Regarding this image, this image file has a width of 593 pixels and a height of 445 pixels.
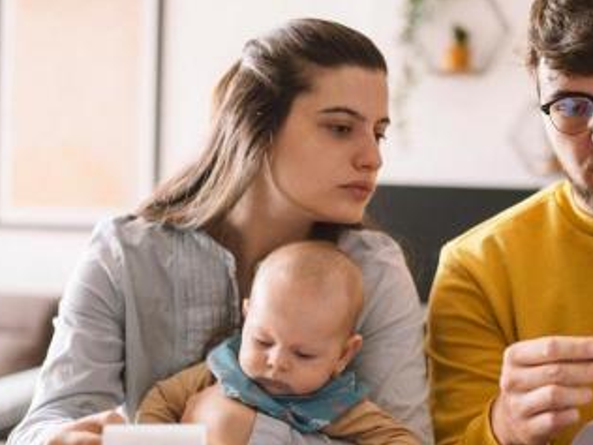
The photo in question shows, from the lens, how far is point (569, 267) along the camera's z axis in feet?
5.04

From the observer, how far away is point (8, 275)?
14.8ft

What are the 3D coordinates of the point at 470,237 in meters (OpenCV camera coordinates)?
(0.28, 0.02, 1.65)

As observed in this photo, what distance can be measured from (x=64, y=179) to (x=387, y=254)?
9.87 ft

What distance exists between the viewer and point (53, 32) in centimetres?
439

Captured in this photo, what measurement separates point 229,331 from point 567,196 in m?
0.57

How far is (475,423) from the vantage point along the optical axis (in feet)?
4.44

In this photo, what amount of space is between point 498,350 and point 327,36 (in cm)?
54

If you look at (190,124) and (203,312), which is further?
(190,124)

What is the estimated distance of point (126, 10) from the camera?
13.9 ft

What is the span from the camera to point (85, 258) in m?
1.51

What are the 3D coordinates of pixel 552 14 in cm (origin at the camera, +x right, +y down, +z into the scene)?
(38, -31, 148)

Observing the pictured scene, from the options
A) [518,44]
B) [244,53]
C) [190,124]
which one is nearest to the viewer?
[244,53]

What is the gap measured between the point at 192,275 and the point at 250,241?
13 centimetres

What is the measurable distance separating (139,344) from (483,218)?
1407 mm

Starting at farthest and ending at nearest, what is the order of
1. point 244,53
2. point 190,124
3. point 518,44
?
point 190,124
point 518,44
point 244,53

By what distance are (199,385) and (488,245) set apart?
19.7 inches

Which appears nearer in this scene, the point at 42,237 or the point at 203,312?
the point at 203,312

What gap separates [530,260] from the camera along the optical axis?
61.6 inches

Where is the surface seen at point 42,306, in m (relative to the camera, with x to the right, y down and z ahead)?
(-0.95, 0.32, 3.92)

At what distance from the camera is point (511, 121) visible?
11.7 ft

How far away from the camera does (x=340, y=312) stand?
1.39 m

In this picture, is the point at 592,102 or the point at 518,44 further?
the point at 518,44
